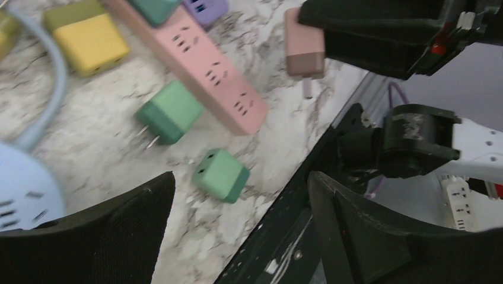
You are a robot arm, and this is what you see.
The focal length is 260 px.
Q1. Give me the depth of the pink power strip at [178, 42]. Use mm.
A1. Around 230 mm.

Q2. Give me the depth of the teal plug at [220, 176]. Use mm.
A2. Around 250 mm.

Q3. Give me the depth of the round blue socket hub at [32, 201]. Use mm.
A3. Around 159 mm.

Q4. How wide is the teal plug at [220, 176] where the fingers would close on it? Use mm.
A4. Around 50 mm.

